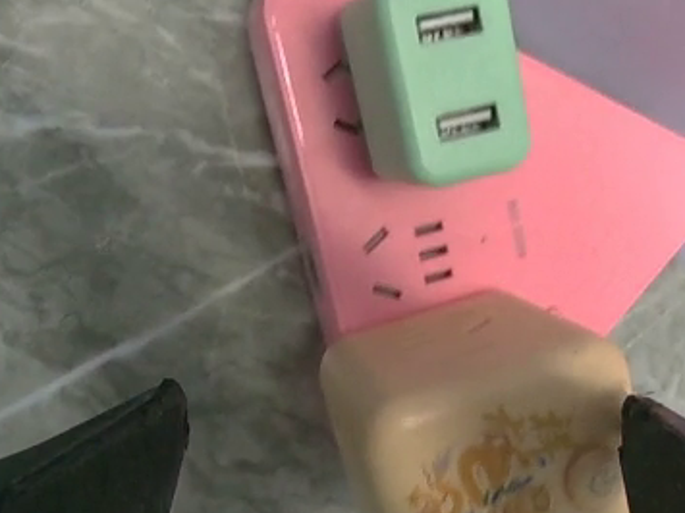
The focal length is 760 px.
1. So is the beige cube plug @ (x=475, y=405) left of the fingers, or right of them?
Right.
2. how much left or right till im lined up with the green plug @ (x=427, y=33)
Right: 5mm.
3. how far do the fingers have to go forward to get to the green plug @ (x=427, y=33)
Approximately 45mm.
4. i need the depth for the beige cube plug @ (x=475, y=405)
Approximately 144mm.
